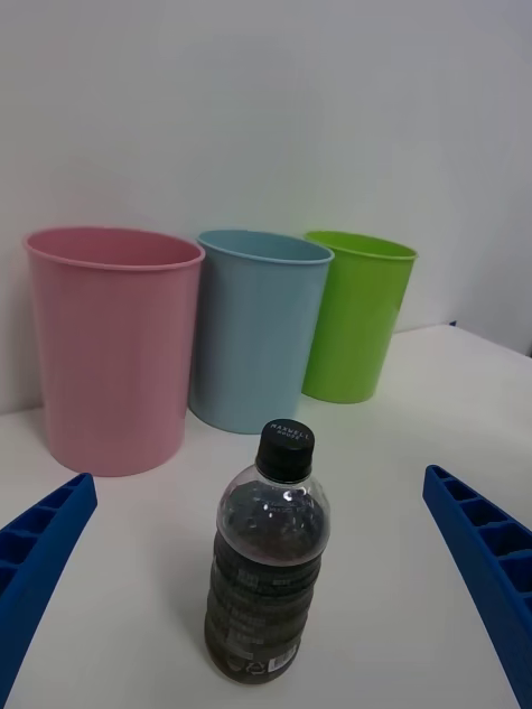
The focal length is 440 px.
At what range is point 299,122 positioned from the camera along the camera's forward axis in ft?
1.917

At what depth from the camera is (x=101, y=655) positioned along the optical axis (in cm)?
29.3

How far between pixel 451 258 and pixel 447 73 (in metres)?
0.359

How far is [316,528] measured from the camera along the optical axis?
251 mm

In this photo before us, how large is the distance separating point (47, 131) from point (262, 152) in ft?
0.846

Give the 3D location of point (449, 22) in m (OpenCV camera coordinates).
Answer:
(0.276, -0.498, 0.661)

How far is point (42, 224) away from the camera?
1.511 ft

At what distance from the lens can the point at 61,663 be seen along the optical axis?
0.938 feet

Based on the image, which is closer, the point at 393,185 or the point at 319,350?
the point at 319,350

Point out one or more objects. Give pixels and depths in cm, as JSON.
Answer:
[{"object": "PET bottle", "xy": [267, 558], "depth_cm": 24.0}]

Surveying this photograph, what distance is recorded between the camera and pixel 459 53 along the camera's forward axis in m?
0.699

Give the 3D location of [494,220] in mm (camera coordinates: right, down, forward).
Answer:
(506, -298, 973)

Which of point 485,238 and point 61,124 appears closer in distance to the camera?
point 61,124

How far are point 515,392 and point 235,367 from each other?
0.541 m

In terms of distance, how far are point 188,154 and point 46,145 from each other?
15.4cm

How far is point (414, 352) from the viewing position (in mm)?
875

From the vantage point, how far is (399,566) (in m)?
0.394

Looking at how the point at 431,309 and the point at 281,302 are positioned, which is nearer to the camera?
the point at 281,302
